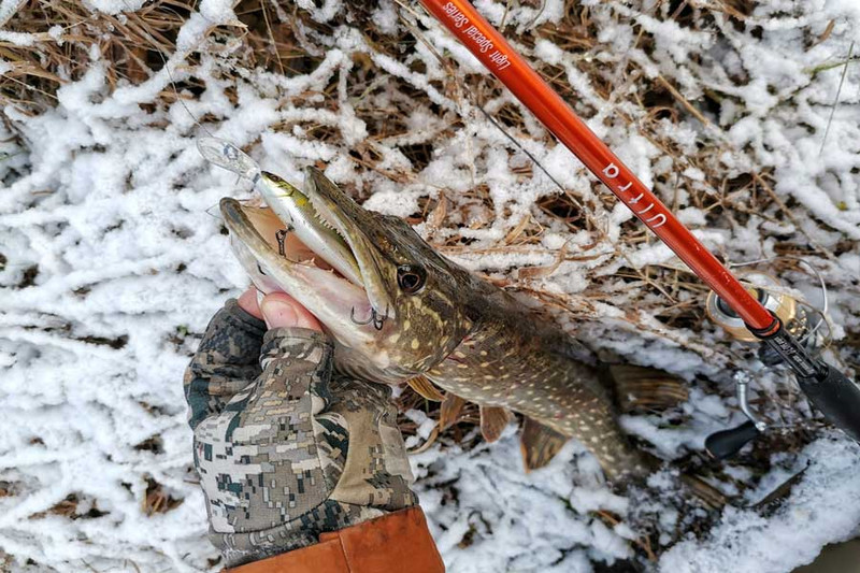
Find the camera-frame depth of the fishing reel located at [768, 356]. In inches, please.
Somewhere near 16.7in.
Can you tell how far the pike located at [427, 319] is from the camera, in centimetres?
That's 35.9cm.
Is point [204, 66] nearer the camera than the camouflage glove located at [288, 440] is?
nope
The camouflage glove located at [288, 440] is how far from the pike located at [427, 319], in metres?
Best guess: 0.093m.
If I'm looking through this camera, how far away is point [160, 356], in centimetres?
Its depth is about 50.3cm.
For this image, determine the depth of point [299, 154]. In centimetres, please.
45.2cm or so.
